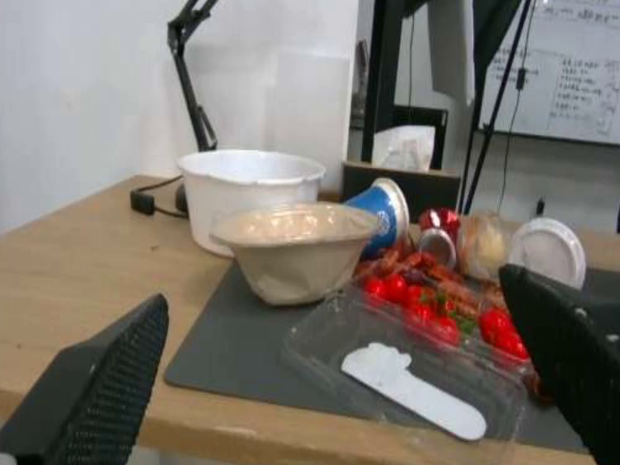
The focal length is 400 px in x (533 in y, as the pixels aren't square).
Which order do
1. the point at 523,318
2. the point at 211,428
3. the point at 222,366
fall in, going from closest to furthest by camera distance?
1. the point at 523,318
2. the point at 211,428
3. the point at 222,366

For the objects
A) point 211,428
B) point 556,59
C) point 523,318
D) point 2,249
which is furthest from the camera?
point 556,59

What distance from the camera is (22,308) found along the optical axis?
398mm

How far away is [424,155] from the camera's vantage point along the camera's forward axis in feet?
2.64

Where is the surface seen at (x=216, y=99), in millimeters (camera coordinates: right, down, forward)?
(-202, -216, 882)

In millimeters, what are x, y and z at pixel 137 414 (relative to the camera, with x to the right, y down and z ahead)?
(-42, 33, 94)

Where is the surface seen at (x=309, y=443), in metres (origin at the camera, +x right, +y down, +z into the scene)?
(0.000, 0.113, 0.280)

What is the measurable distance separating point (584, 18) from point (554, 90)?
1.067ft

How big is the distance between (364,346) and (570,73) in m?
2.73

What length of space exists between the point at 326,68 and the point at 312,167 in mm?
218

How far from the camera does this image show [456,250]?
0.58 m

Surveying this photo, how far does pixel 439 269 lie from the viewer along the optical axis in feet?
1.65

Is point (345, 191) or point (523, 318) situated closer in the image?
point (523, 318)

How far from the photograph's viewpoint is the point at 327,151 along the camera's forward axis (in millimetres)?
846

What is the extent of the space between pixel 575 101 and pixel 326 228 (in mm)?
2653

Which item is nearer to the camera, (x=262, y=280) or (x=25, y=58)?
(x=262, y=280)

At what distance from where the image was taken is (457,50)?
1331mm

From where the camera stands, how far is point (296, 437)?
0.936 ft

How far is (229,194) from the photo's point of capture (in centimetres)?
51.5

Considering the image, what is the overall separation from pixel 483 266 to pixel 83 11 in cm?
88.0

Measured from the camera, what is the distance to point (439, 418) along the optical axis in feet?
1.01

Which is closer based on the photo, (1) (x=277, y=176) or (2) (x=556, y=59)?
(1) (x=277, y=176)

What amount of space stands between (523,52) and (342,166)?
7.136 ft
